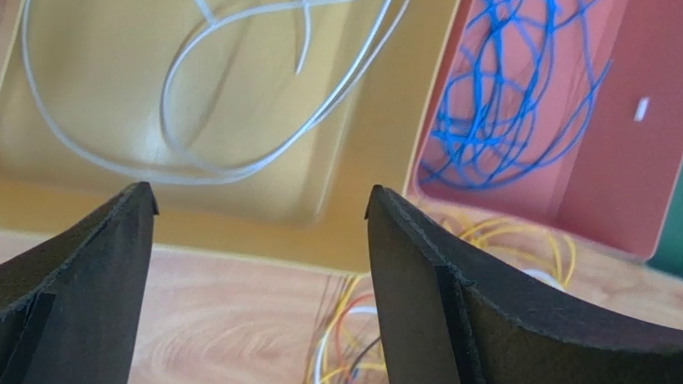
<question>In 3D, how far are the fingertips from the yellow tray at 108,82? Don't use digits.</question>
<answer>Fourteen centimetres.</answer>
